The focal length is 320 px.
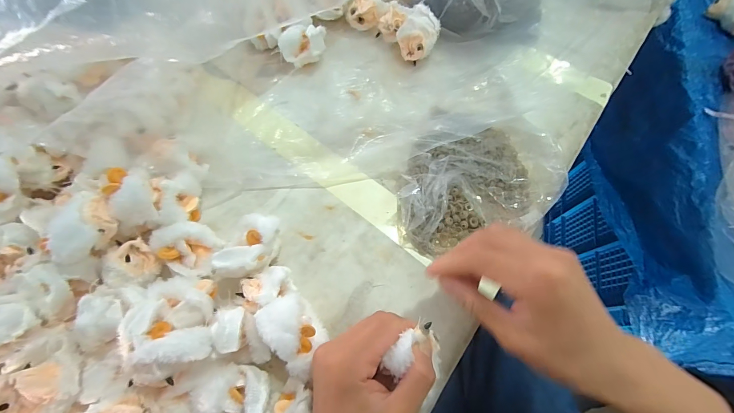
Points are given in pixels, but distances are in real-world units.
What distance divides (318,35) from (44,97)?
28.2cm

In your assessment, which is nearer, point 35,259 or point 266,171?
point 35,259

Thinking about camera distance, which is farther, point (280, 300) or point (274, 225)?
point (274, 225)

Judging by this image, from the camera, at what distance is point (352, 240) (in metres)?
0.336

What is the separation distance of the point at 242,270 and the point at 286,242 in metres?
0.060

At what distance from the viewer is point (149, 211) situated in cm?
29.1

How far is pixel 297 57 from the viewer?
1.372 feet

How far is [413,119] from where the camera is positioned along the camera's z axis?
0.391 meters

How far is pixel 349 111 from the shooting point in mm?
396

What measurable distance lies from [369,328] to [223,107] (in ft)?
1.062

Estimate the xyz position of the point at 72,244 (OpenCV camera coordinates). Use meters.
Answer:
(-0.230, 0.029, 0.251)

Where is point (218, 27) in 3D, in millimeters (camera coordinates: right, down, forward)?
(-179, -216, 387)

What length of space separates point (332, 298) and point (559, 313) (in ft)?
0.625

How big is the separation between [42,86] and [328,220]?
28.5 centimetres

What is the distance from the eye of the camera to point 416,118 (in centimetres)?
39.2

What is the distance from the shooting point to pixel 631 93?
75.2cm

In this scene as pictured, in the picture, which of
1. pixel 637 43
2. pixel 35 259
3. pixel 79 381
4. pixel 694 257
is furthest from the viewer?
pixel 694 257

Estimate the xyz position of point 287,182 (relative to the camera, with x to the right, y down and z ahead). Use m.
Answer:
(-0.090, -0.027, 0.363)

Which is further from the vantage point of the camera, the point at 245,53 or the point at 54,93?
the point at 245,53

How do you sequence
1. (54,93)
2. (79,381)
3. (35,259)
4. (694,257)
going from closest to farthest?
(79,381)
(35,259)
(54,93)
(694,257)

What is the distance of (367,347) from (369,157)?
0.711 feet

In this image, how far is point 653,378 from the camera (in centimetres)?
19.9

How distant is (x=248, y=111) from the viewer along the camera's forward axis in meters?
0.404
